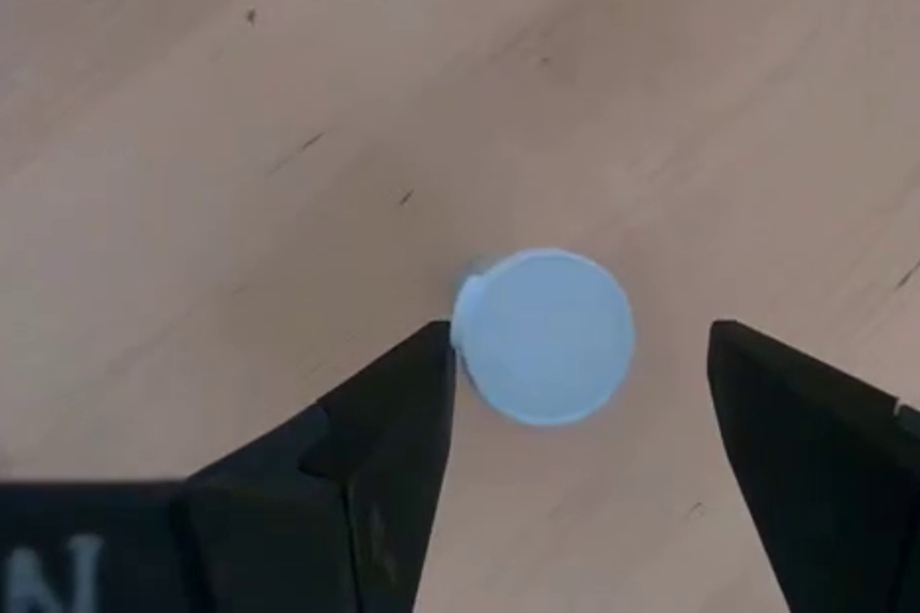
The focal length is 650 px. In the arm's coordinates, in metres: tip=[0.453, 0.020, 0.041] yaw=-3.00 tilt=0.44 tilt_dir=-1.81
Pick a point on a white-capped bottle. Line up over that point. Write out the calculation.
White-capped bottle: at (546, 336)
Going straight down, the gripper lands at: (576, 365)
Gap right in the picture ~ -0.008 m
Gap up in the picture ~ 0.006 m
Picture right, in the arm's axes = (cos(yaw), sin(yaw)) = (cos(-3.00), sin(-3.00)) = (-0.990, -0.141)
Picture up, in the arm's axes = (-sin(yaw), cos(yaw)) = (0.141, -0.990)
Move = gap right * picture right + gap up * picture up = -0.008 * (-0.990, -0.141) + 0.006 * (0.141, -0.990) = (0.009, -0.005) m
Goal = tip + move = (0.453, 0.020) + (0.009, -0.005) = (0.462, 0.015) m
Distance to move = sqrt(0.009**2 + (-0.005)**2) = 0.010 m
Lined up before moving (within 0.02 m)? 0.010 < 0.02, so yes
